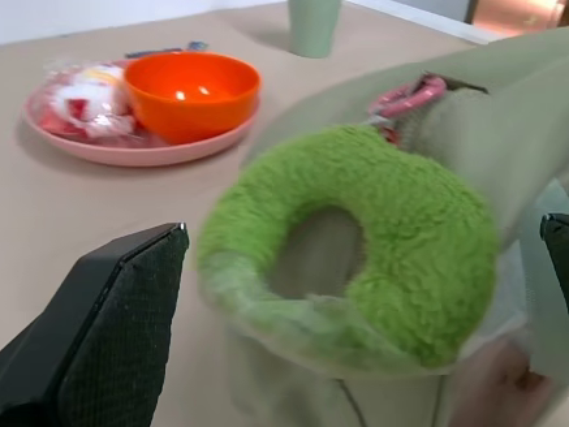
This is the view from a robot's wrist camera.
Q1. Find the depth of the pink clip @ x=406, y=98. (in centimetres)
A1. Maybe 15 cm.

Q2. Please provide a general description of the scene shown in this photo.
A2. The photo shows a light-coloured tabletop viewed between two dark gripper fingers, with a fuzzy green ring-shaped object resting on pale green fabric in the foreground. Behind it are a pink plate holding an orange bowl and a plastic-wrapped red and white item, as well as a green cup. Part of a person's hand is visible near the lower right corner.

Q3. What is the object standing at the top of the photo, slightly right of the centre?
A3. It is a light green cup.

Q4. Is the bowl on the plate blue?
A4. No, the bowl on the plate is not blue.

